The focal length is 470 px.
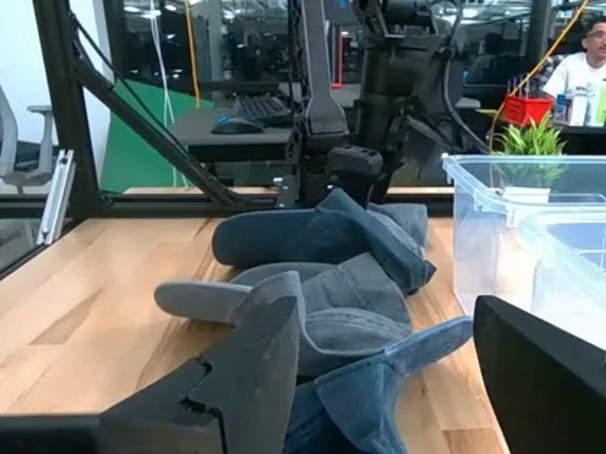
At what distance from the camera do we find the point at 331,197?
0.475 meters

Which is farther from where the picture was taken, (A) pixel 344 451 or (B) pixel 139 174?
(B) pixel 139 174

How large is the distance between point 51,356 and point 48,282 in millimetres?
160

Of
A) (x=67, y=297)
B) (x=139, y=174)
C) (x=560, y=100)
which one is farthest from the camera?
(x=139, y=174)

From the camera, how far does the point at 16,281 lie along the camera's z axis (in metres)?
0.566

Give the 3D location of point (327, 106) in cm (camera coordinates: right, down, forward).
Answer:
(3.9, -18.1, 70.2)

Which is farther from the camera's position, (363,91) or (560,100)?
(560,100)

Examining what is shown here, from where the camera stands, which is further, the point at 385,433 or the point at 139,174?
the point at 139,174

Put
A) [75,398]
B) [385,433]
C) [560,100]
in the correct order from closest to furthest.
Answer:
[385,433], [75,398], [560,100]

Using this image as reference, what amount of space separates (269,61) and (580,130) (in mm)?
2248

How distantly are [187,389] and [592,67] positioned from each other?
323.7 centimetres

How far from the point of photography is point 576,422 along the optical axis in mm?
63

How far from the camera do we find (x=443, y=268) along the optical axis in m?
0.565

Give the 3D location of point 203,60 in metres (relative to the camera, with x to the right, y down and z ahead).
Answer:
(-0.740, -1.260, 3.621)

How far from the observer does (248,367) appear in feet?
0.230

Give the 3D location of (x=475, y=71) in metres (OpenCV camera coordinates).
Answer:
(1.385, -1.250, 3.633)

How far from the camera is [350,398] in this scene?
0.237 m

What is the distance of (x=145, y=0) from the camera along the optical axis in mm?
3563

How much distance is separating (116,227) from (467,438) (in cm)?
59.7

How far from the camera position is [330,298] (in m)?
0.447

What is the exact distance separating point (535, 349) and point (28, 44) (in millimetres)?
3595

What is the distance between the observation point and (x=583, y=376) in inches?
2.44

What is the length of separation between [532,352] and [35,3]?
0.780 m
